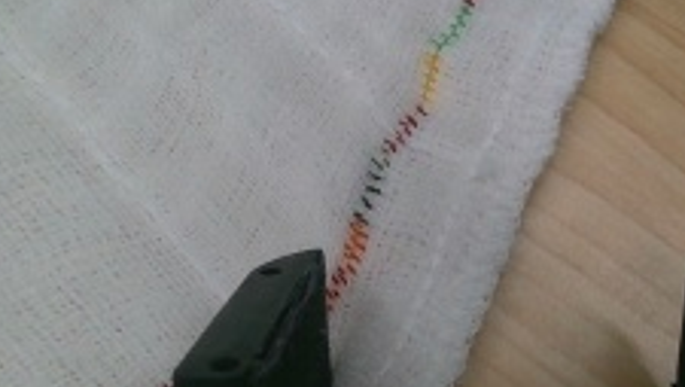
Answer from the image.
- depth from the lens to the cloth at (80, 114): 13.7 centimeters
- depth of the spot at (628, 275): 11.3 centimeters
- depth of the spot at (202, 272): 12.0 centimeters
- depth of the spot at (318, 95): 13.6 centimeters
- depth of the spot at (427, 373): 10.7 centimeters
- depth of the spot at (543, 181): 12.3 centimeters
